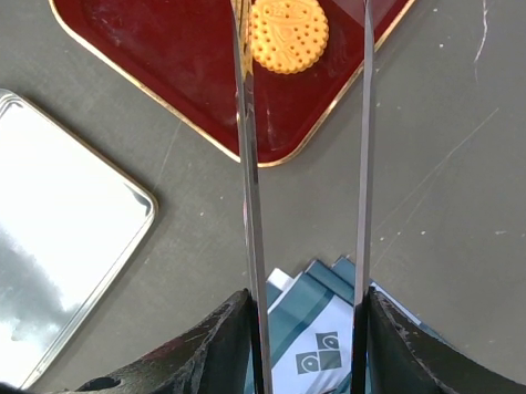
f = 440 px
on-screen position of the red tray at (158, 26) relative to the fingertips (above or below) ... Above.
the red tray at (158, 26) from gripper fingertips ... 20 centimeters.
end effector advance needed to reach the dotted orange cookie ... 17 centimeters.
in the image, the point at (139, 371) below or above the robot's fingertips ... Below.
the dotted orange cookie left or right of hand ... Left.
